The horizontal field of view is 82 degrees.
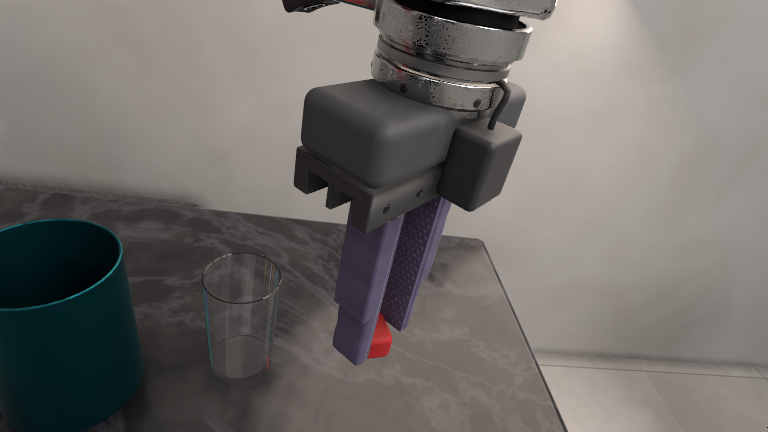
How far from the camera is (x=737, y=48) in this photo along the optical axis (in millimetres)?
1153

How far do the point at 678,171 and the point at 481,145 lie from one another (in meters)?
1.453

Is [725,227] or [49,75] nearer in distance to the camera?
[49,75]

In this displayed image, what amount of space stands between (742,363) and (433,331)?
7.086 feet

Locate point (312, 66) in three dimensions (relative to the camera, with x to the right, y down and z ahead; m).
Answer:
(-0.177, -0.370, 1.091)

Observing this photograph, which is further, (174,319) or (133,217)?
(133,217)

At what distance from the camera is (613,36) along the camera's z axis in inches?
43.70

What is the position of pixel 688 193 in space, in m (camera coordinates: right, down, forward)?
(0.970, -0.072, 1.405)

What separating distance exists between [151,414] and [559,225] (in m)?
1.315

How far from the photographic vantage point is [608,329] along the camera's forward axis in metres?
1.748

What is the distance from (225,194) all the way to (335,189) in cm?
116.8

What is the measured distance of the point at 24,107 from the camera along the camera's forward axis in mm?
1089

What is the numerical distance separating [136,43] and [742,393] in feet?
8.144

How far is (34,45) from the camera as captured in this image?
3.327 ft

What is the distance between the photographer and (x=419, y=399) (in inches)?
17.31

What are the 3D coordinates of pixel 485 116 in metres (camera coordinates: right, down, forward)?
(0.050, -0.049, 0.216)

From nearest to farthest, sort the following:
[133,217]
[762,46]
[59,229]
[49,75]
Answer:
[59,229] < [133,217] < [49,75] < [762,46]

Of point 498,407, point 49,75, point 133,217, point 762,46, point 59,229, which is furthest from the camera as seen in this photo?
point 762,46

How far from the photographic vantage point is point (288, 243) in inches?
23.79

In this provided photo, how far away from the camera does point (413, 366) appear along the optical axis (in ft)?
1.549

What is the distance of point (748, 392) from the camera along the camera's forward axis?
1.834 m

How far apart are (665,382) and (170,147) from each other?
2013mm

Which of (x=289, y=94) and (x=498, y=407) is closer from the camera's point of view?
(x=498, y=407)
